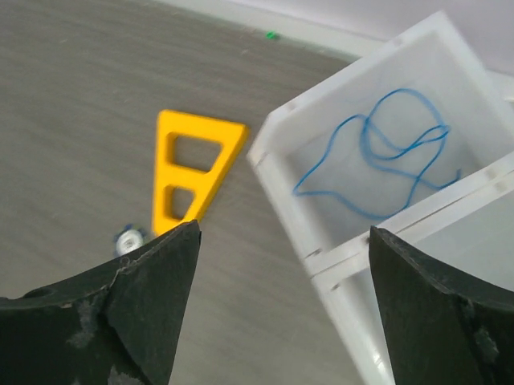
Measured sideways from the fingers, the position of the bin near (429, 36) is 10 cm to the right.
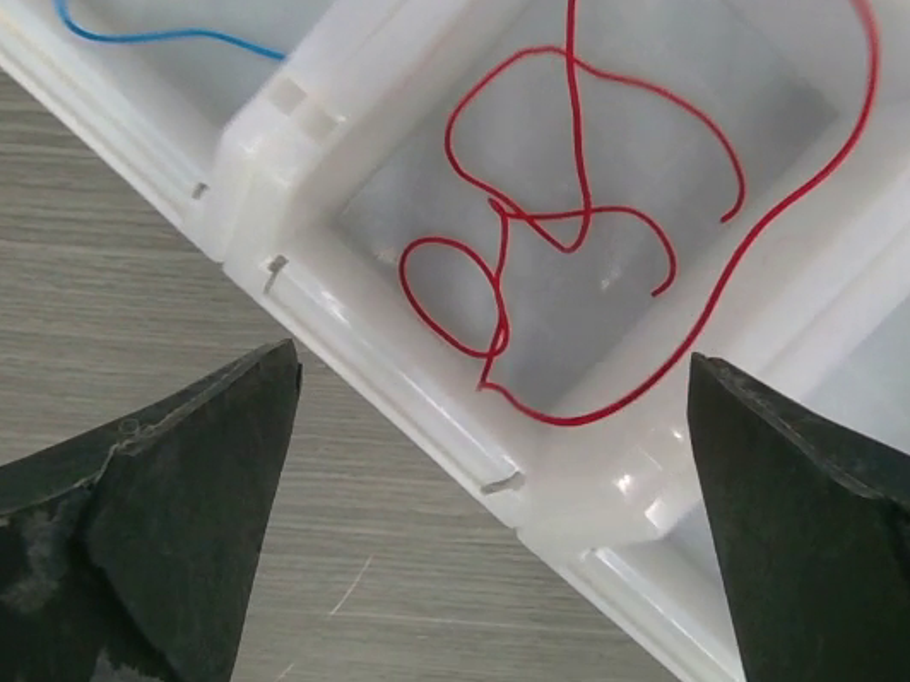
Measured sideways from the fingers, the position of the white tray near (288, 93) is 5 cm to the left.
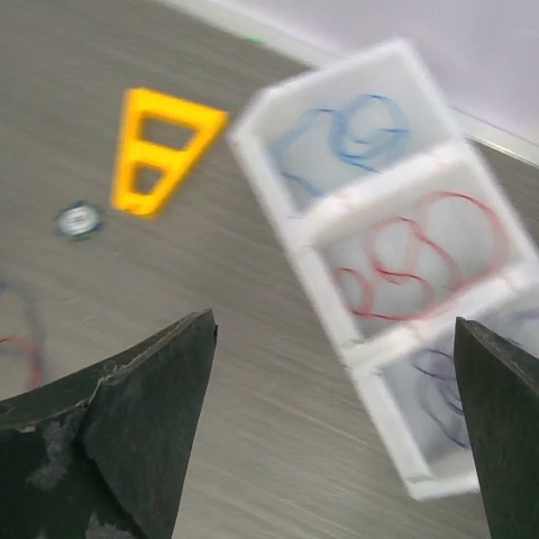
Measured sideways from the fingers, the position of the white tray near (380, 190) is 3 cm to the right.
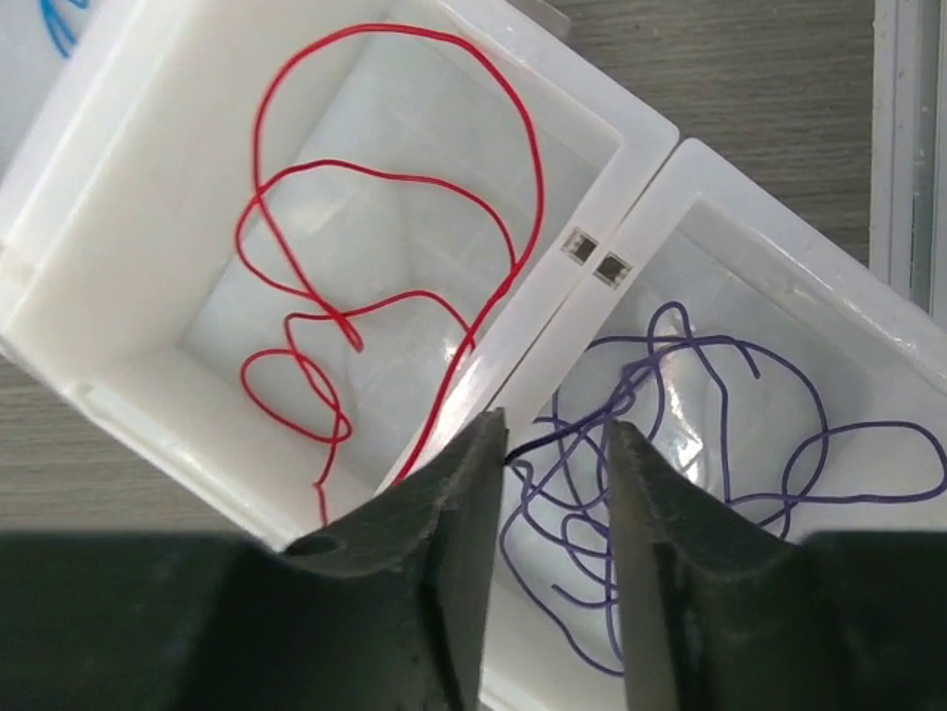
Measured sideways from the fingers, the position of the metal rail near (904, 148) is 14 cm to the right.
